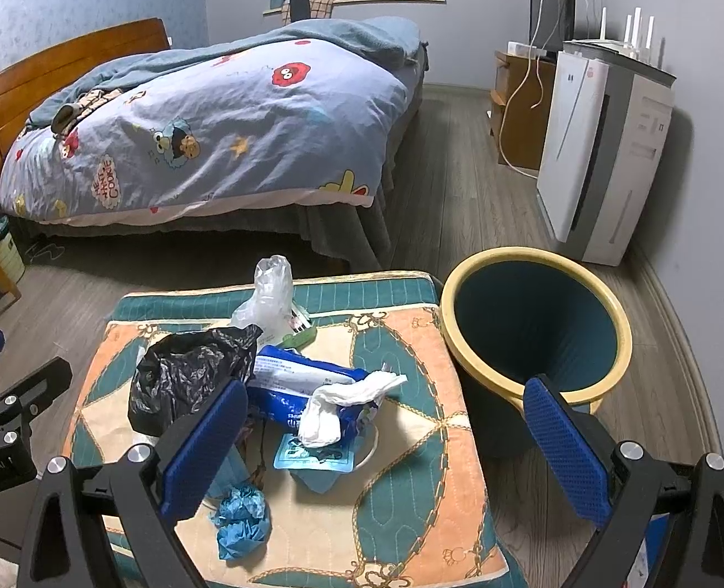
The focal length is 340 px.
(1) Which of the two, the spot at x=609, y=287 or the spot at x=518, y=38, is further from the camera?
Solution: spot at x=518, y=38
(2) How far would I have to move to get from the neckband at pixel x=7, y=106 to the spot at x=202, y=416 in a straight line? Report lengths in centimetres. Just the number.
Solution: not found
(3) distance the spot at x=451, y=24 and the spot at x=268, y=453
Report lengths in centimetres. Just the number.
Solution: 310.2
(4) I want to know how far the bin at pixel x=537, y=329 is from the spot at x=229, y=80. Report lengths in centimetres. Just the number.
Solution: 76.4
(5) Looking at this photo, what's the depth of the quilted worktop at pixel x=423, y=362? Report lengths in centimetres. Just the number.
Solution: 37.6
